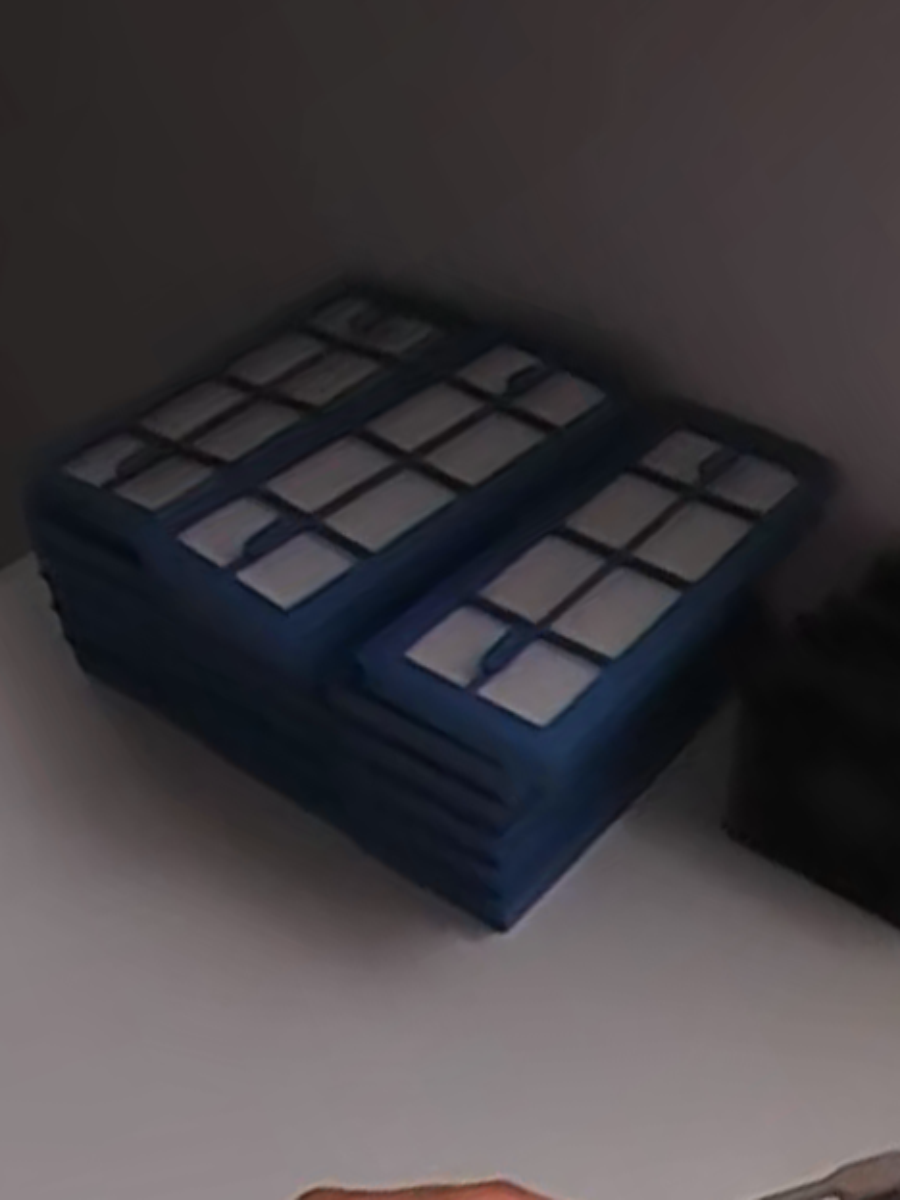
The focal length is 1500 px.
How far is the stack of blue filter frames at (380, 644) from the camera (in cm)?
62.6
